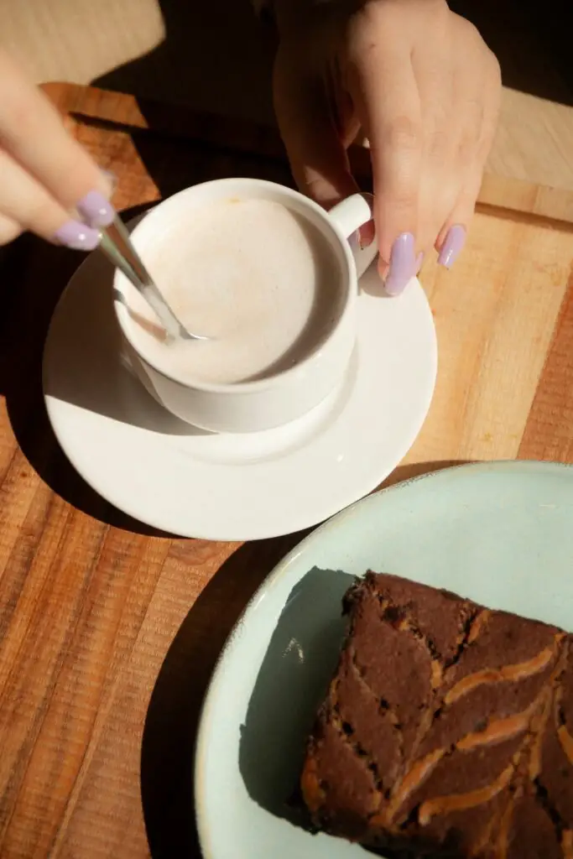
### width of the white coffee cup located at (x=286, y=382), in cm? Reply in plain English.
Looks like 8.9 cm.

### What is the distance between the metal spoon located at (x=140, y=277) and the white saucer located at (x=237, y=465), measured point to point, in cm? Reply in plain English.
The distance is about 8.6 cm.

### For my lab report, what is the width of the white saucer located at (x=237, y=465), in cm? Reply in plain English.
14.3 cm or so.

